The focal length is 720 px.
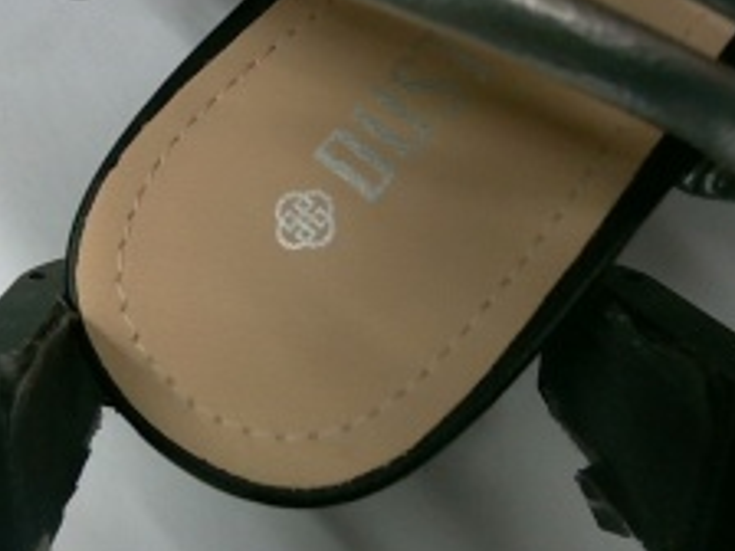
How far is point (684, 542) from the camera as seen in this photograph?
76 mm

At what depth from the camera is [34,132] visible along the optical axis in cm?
13.6

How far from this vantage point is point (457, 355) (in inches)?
3.05

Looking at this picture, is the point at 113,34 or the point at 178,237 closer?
the point at 178,237

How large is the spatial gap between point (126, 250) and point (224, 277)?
0.47 inches

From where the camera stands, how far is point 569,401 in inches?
3.69

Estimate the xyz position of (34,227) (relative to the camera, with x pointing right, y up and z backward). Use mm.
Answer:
(-66, 9, -133)

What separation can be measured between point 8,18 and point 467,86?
0.359ft

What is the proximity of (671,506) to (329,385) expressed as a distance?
3.6 cm

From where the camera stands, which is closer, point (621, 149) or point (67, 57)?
point (621, 149)

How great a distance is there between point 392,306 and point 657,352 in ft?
0.090

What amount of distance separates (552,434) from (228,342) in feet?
0.232

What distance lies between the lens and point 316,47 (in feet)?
0.267

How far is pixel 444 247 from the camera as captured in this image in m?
0.079

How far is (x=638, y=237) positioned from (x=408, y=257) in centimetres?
6.6

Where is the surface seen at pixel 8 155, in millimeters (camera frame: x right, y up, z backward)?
(-73, 24, -136)

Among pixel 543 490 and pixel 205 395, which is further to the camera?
pixel 543 490

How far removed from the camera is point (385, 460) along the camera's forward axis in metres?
0.076

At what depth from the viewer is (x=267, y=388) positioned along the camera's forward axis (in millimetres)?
76

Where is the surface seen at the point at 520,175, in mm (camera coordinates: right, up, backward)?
(16, 11, -80)

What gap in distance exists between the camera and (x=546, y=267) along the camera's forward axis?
79 mm
